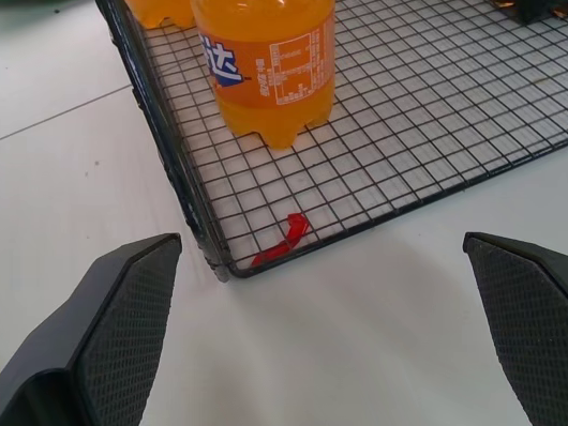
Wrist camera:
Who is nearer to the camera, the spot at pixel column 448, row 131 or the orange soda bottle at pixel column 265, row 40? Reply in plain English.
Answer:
The orange soda bottle at pixel column 265, row 40, by the look of it.
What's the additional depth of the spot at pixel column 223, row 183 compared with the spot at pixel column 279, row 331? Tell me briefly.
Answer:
Around 5.1 centimeters deeper.
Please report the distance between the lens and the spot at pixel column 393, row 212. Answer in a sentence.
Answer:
It's about 19.5 centimeters away.
